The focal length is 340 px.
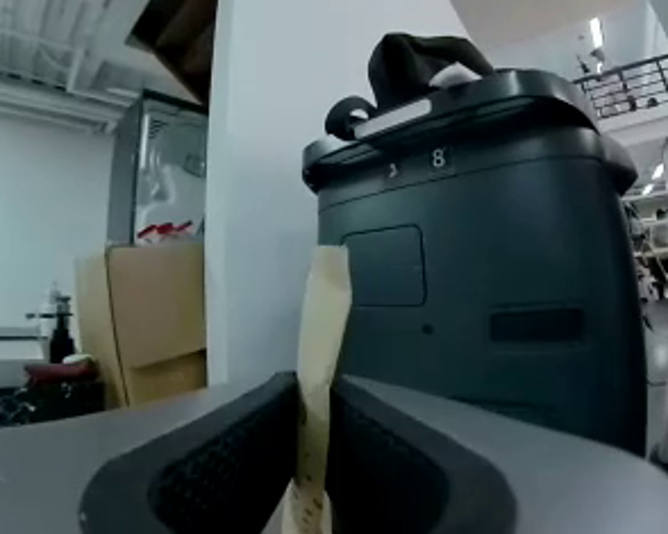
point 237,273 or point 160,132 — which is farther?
point 160,132

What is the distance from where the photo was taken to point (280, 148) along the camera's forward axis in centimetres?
81.9

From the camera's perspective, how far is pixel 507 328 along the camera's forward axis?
1.382ft

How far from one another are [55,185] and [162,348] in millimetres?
2812

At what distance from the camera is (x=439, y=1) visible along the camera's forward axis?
2046 mm

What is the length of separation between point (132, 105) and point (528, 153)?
1762mm

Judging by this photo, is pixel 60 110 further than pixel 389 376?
Yes

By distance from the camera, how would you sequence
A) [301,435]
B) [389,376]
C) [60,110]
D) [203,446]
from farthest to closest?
[60,110] → [389,376] → [301,435] → [203,446]

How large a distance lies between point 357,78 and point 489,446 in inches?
49.03

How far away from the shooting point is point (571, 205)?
38.7 cm

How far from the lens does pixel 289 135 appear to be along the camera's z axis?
843 mm

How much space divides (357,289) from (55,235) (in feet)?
10.031

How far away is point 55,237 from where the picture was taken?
2.434 m

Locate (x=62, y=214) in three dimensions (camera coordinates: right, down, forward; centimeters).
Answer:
(-235.9, -36.8, 247.5)

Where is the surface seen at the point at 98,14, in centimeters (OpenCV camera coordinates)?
(-138.5, -142.2, 140.1)

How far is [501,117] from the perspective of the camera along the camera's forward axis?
399 mm

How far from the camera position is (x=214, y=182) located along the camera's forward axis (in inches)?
28.82

